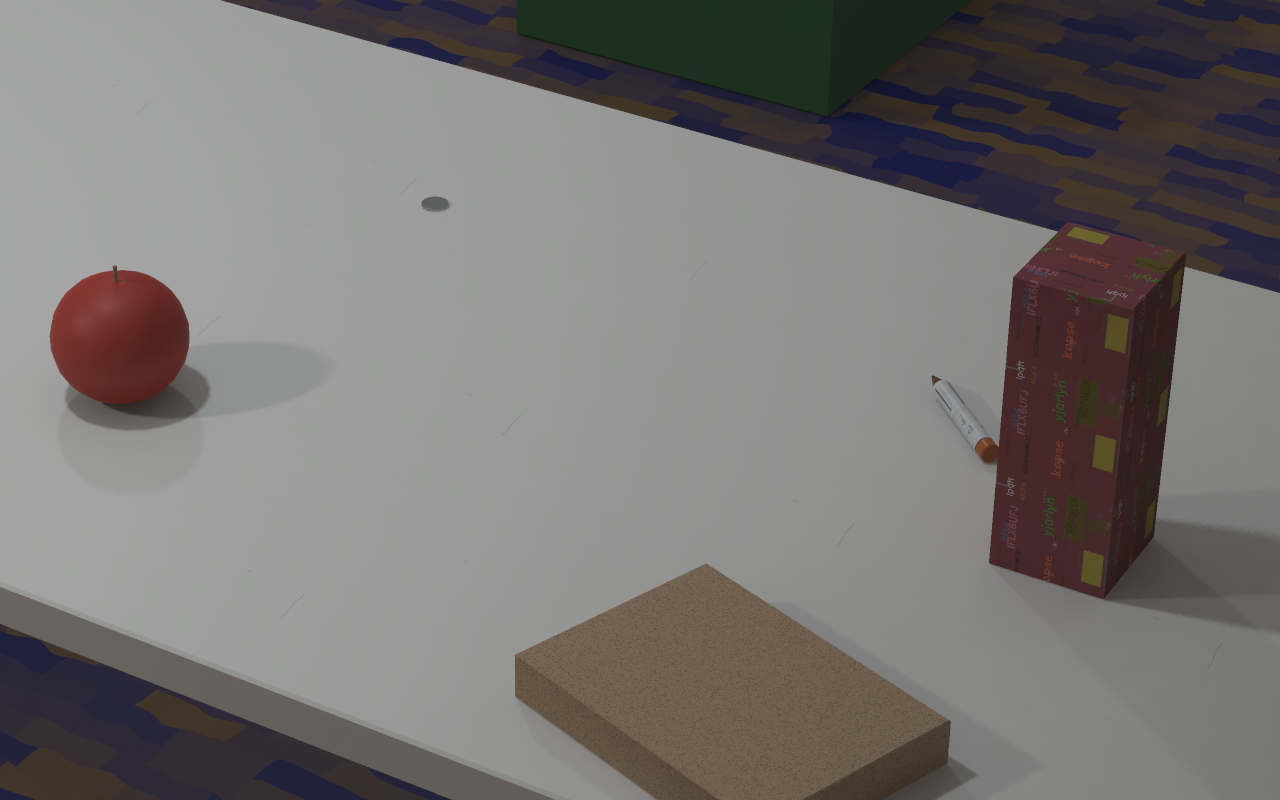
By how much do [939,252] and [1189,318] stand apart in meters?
0.175

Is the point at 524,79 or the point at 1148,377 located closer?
the point at 1148,377

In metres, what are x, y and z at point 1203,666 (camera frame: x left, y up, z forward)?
(-0.305, -0.144, 1.801)

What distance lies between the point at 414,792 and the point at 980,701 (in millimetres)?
1074

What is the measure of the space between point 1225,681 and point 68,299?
0.718 metres

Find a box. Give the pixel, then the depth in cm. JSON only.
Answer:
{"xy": [1085, 407], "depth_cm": 180.1}

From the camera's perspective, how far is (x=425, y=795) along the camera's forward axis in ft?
9.062

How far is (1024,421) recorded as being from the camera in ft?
5.989

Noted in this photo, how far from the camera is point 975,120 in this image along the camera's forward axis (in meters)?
3.861

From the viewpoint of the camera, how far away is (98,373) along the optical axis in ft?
6.480

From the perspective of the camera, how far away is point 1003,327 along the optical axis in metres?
2.114

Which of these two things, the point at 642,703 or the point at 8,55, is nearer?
the point at 642,703

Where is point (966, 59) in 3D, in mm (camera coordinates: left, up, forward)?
(-393, 410, 4002)

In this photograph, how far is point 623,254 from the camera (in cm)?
218.8

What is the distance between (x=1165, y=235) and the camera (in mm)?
3626

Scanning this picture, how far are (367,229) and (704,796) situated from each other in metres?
0.670

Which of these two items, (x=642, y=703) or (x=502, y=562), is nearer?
(x=642, y=703)

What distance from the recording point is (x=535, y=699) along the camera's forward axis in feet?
5.745
